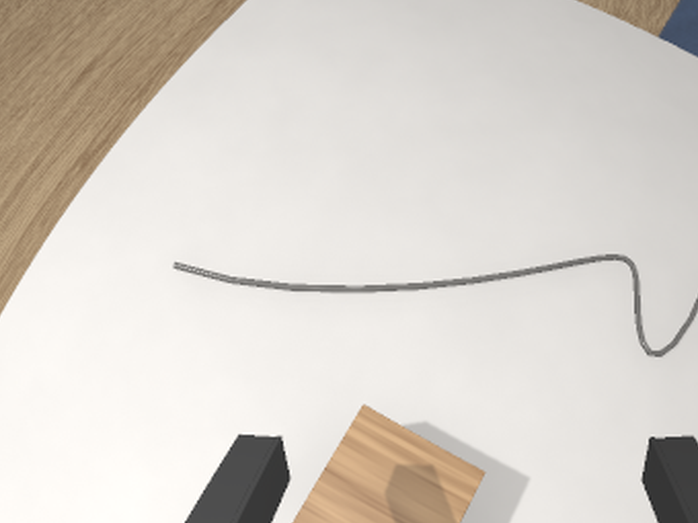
Question: Is pixel (37, 400) further back in the scene than the block at (391, 499)?
Answer: Yes.

Question: How far are pixel (37, 400) and the block at (391, 499) from each other in centimetres?
Answer: Best guess: 19.5 centimeters.

Question: what is distance of pixel (54, 288) to the camera
(Unit: centimetres)
Answer: 29.0 centimeters from the camera.

Question: Which is closer to the camera if you compare pixel (296, 70) and pixel (594, 503)?
Answer: Going with pixel (594, 503).

Question: Tell me how far into the scene pixel (692, 396) sits, measured from the camera. (Unit: centimetres)
Answer: Roughly 26.7 centimeters from the viewpoint.

Question: distance camera pixel (528, 347)
(Unit: centimetres)
Answer: Looks like 28.1 centimeters.

Question: Measure how far pixel (528, 347) and pixel (594, 503) are from each other. (Unit: centimetres)
Answer: Roughly 9.0 centimeters in a straight line.

